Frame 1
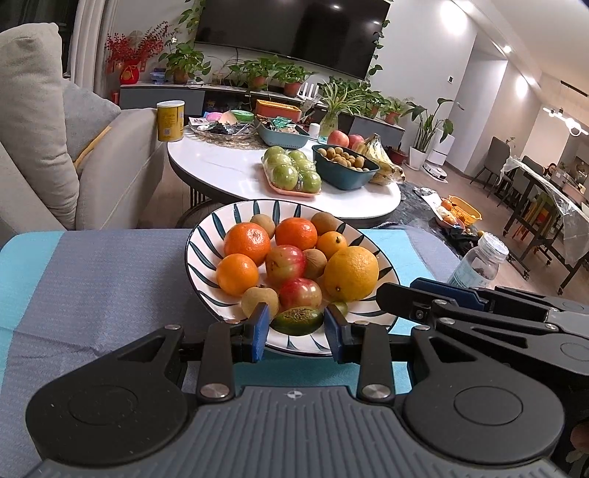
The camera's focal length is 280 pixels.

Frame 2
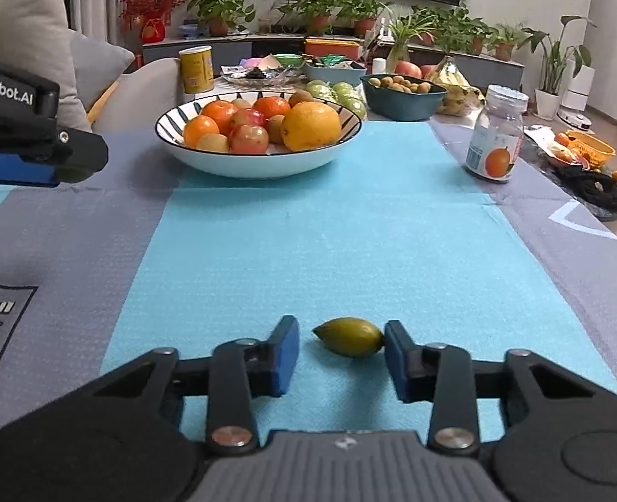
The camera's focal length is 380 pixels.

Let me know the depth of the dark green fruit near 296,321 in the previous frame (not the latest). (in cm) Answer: About 15.0 centimetres.
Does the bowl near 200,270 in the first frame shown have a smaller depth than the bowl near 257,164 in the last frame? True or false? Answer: True.
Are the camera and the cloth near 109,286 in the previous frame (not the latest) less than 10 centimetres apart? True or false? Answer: False.
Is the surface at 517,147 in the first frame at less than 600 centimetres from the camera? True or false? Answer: True.
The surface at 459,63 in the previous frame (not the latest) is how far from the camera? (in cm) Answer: About 248.4 centimetres.
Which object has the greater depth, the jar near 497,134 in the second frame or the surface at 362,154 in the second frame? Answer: The surface at 362,154 in the second frame.
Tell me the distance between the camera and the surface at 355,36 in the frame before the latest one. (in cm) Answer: About 198.6 centimetres.
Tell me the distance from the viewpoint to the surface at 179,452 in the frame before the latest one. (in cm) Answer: About 3.8 centimetres.
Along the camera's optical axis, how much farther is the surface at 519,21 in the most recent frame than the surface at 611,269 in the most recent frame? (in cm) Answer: About 210.6 centimetres.
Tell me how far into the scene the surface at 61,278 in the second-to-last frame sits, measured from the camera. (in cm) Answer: About 17.1 centimetres.
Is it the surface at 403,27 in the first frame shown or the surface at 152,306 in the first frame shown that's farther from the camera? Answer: The surface at 403,27 in the first frame shown.
